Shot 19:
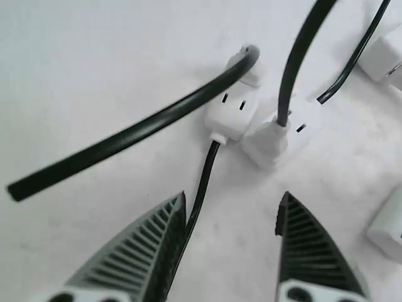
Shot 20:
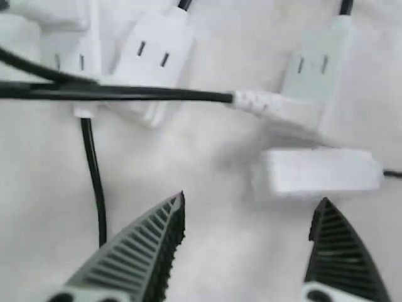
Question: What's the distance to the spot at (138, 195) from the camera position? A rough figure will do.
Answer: approx. 17 cm

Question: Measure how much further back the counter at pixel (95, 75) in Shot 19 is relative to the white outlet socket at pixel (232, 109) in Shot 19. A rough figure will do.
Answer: approx. 3 cm

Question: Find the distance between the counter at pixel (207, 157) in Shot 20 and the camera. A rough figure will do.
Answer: approx. 16 cm

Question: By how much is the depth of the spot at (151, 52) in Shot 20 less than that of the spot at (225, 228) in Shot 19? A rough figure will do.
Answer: 5 cm

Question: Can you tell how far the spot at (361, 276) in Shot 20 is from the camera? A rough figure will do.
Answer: approx. 8 cm

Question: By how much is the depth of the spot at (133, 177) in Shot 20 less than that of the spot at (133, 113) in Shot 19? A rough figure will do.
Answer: 4 cm

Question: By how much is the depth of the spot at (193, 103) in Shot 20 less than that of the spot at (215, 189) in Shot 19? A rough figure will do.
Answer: 3 cm

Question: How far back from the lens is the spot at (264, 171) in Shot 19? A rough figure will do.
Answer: approx. 20 cm

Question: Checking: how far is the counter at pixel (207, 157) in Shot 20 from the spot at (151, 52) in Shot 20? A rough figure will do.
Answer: approx. 6 cm

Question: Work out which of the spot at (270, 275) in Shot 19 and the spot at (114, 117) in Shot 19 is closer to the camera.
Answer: the spot at (270, 275) in Shot 19

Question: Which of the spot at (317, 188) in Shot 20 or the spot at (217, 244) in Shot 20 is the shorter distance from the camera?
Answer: the spot at (317, 188) in Shot 20

